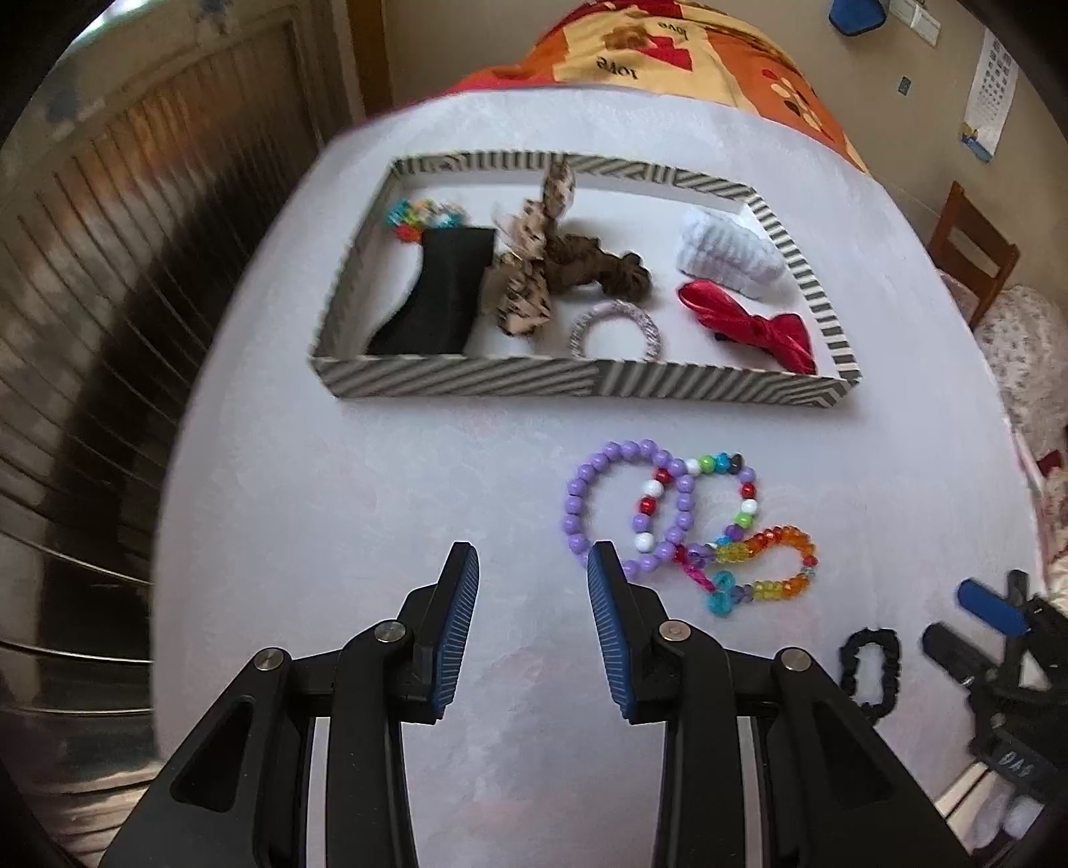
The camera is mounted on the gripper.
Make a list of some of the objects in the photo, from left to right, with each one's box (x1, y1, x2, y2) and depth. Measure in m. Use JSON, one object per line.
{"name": "black cloth", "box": [366, 227, 495, 355], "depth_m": 0.203}
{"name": "multicolored bead bracelet", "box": [386, 198, 467, 243], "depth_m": 0.263}
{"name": "brown scrunchie", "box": [545, 235, 651, 303], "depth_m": 0.241}
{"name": "multicolored bead bracelet", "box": [622, 450, 758, 580], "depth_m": 0.192}
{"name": "multicolored bead bracelet", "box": [673, 525, 818, 616], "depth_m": 0.173}
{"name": "red velvet bow", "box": [678, 280, 816, 375], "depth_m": 0.223}

